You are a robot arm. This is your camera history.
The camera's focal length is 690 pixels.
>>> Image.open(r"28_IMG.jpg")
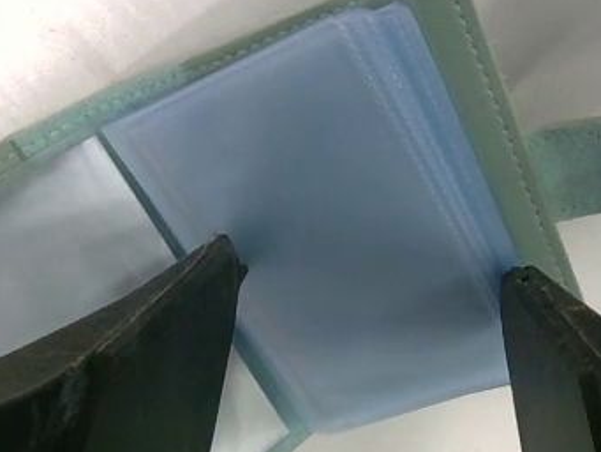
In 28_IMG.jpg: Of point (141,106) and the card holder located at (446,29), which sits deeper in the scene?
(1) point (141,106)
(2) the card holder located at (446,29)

1

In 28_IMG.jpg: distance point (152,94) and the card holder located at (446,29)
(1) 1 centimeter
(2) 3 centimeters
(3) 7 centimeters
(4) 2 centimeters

3

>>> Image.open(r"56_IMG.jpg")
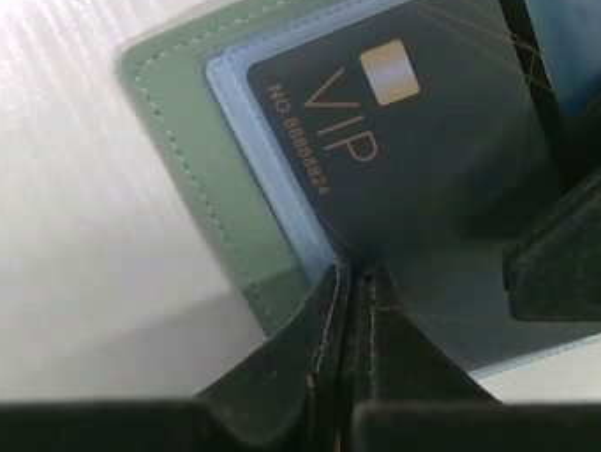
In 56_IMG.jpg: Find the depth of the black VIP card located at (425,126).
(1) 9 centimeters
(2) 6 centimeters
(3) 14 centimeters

3

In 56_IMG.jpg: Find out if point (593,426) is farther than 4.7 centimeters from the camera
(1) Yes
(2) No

2

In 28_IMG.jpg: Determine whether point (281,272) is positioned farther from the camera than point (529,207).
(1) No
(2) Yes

2

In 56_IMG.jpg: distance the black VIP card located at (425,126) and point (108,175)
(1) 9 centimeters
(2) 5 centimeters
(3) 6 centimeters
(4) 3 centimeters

3

